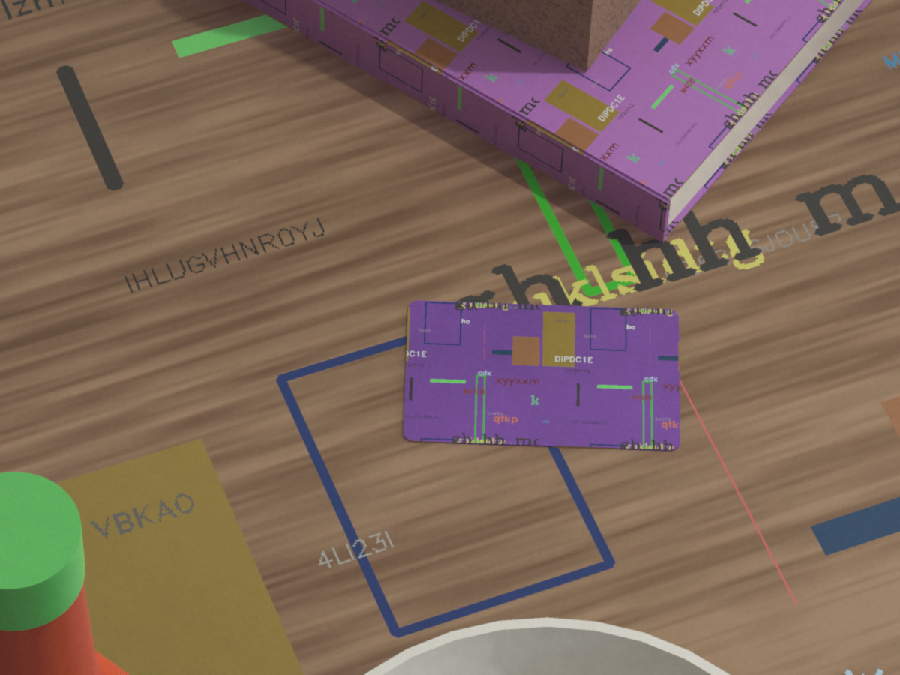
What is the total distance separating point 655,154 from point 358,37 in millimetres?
109

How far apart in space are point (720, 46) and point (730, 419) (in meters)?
0.135

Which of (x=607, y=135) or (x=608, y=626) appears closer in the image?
(x=608, y=626)

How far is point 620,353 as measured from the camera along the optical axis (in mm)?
1258

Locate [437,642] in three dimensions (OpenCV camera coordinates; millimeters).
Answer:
(-3, 85, 1117)

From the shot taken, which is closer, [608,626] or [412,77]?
[608,626]

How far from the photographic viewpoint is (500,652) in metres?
1.128

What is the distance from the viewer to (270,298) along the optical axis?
1.268 metres

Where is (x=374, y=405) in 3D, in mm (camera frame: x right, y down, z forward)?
(-24, 21, 1245)

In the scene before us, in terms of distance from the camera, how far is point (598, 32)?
4.229 ft

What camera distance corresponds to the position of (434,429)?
4.065 ft

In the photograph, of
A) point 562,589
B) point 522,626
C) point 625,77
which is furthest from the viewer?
point 625,77

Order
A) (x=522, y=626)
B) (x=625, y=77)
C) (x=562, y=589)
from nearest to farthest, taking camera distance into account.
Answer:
(x=522, y=626), (x=562, y=589), (x=625, y=77)

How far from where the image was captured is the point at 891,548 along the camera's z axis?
3.999 feet

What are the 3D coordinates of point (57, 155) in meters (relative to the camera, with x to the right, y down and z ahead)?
(-0.128, -0.059, 1.299)

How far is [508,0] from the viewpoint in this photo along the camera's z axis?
1.291 meters

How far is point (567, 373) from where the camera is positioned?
1.253 m

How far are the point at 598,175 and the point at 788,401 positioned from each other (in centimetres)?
9.8

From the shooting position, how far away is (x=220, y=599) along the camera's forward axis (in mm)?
1202

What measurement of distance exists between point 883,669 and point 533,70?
236 millimetres

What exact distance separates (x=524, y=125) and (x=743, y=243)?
0.263 feet

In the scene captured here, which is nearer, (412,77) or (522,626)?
(522,626)

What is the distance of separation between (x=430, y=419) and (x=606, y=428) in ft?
0.179
